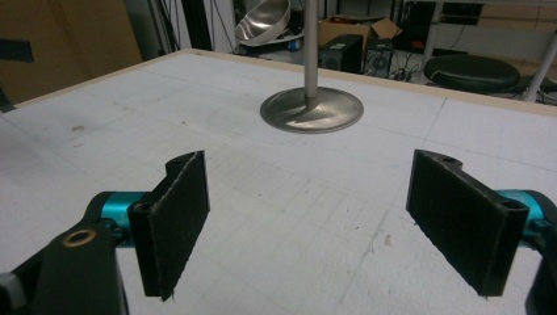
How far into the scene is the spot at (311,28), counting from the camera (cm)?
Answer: Around 35.1 centimetres.
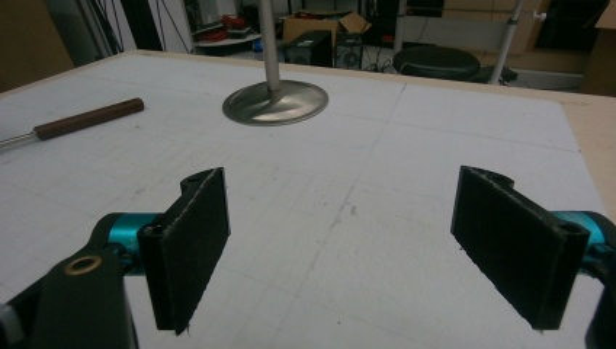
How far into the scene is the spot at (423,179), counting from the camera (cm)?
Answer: Around 29.2 centimetres.
